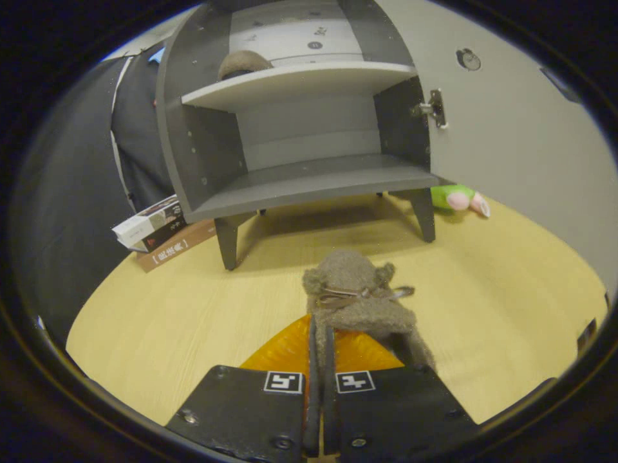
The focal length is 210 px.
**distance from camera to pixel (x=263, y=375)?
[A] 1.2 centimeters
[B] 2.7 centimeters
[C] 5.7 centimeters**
C

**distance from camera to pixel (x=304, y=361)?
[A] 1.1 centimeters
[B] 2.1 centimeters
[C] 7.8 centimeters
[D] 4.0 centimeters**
C

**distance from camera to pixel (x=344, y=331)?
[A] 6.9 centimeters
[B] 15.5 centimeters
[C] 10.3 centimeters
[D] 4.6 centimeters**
C

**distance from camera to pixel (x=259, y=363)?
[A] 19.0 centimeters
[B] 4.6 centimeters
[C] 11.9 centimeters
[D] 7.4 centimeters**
D

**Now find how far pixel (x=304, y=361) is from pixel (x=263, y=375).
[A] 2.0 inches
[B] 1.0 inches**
B

